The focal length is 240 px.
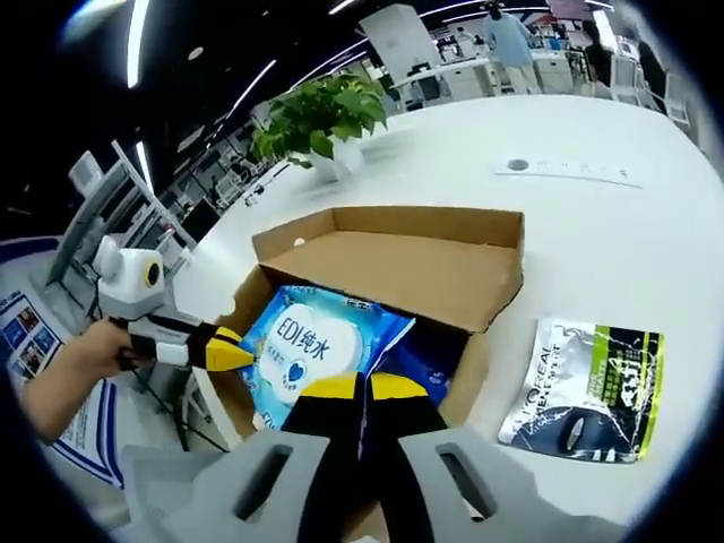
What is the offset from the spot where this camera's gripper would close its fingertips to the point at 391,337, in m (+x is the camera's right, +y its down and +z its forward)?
(0.005, -0.016, 0.000)

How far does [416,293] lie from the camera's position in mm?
169

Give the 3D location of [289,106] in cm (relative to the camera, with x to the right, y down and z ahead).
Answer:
(-16.9, -36.6, 43.5)

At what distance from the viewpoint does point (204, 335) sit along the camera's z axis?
0.200 meters

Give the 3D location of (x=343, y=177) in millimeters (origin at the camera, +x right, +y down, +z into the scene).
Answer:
(-56, -253, 633)

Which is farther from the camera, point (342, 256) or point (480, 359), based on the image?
point (342, 256)

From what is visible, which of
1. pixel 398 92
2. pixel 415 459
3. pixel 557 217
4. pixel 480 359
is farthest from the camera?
pixel 398 92

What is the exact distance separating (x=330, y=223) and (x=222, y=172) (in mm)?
6598

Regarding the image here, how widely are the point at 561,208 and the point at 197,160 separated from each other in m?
7.084

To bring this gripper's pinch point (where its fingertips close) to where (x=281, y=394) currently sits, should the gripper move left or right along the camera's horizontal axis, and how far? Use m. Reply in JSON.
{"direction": "left", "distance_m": 0.071}

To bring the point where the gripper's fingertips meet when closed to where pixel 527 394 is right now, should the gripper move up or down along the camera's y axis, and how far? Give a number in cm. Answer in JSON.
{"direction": "down", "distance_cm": 4.7}

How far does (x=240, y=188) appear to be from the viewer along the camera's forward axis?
4.791m

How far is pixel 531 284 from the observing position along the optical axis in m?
0.199

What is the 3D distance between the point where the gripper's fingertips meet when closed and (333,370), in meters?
0.030

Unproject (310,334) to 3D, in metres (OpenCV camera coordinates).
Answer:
(-0.037, 0.047, 0.162)

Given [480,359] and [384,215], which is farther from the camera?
[384,215]

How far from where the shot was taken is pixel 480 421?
147 mm

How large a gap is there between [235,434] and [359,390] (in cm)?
29.4

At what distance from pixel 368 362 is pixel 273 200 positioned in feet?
2.916

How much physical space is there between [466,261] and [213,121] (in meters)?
7.047

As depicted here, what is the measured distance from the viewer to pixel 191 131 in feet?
13.638

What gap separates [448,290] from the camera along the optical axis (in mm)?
166

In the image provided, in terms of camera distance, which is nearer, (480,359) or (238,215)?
(480,359)

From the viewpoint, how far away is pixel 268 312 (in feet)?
0.727

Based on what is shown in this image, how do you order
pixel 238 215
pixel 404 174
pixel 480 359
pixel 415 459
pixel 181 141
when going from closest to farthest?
pixel 415 459
pixel 480 359
pixel 404 174
pixel 238 215
pixel 181 141

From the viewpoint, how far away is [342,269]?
0.769 feet

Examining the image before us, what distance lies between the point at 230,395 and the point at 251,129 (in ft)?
23.323
